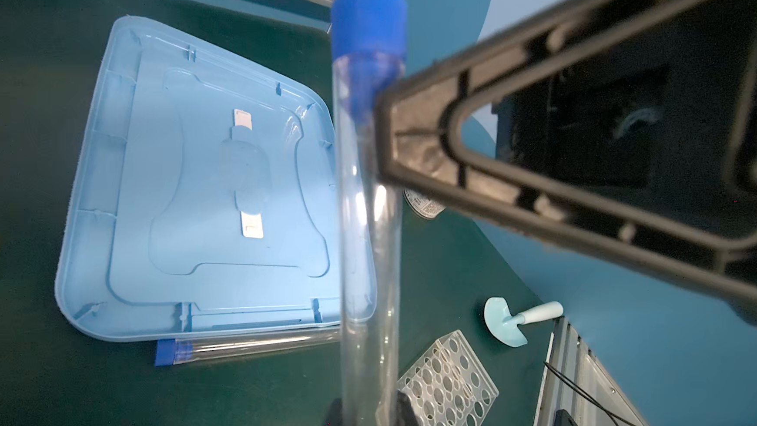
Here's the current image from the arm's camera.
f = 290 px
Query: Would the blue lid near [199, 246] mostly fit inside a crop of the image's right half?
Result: no
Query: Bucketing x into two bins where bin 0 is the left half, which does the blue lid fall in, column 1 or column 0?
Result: column 0
